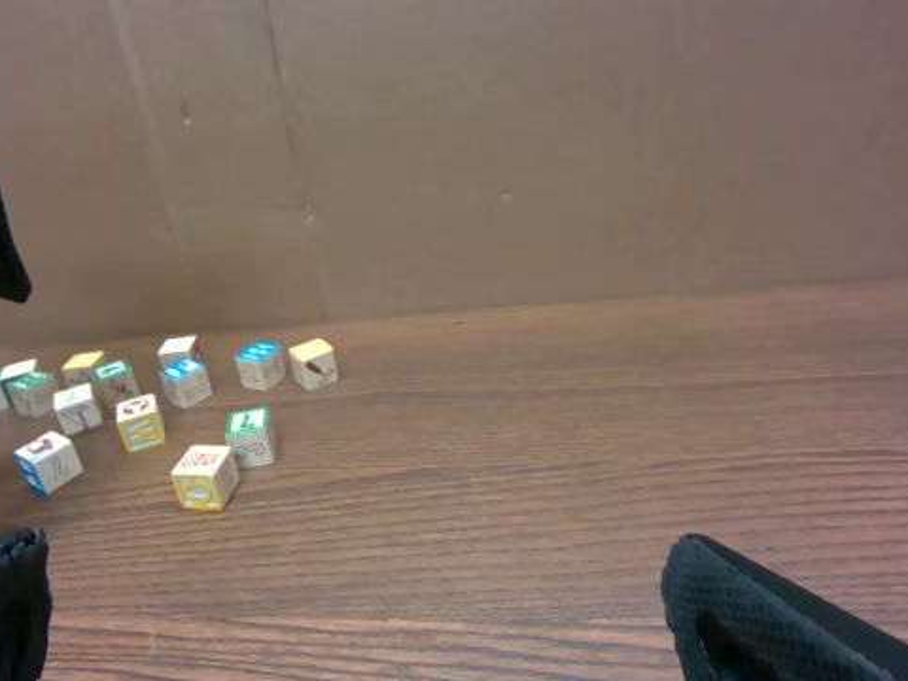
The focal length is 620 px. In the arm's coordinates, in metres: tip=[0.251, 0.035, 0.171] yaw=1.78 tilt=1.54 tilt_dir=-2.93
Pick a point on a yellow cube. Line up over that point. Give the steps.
Yellow cube: at (139, 417)
Spot straight below the gripper: below the image
Error right in the image: about -0.206 m
Error up in the image: about 0.324 m
Image right, in the arm's axes = (cos(yaw), sin(yaw)) = (cos(1.78), sin(1.78)) = (-0.208, 0.978)
Image up, in the arm's axes = (-sin(yaw), cos(yaw)) = (-0.978, -0.208)
Move = error right * image right + error up * image up = -0.206 * (-0.208, 0.978) + 0.324 * (-0.978, -0.208) = (-0.274, -0.269) m
New position = tip + move = (0.251, 0.035) + (-0.274, -0.269) = (-0.023, -0.234) m
Length of the move = sqrt((-0.274)^2 + (-0.269)^2) = 0.384 m
Lined up before moving (within 0.02 m)? 0.384 >= 0.02, so no
